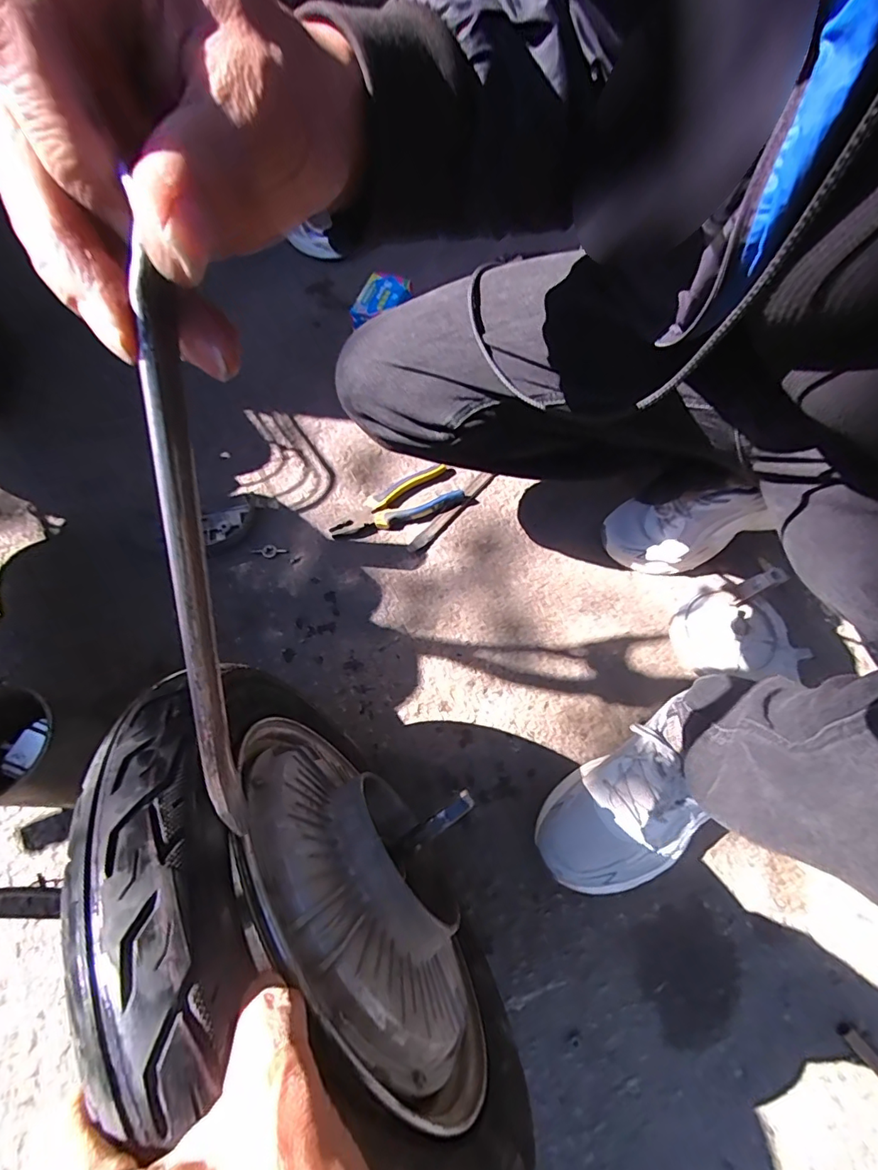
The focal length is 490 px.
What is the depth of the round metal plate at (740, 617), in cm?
59.4
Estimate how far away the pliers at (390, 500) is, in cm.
68.8
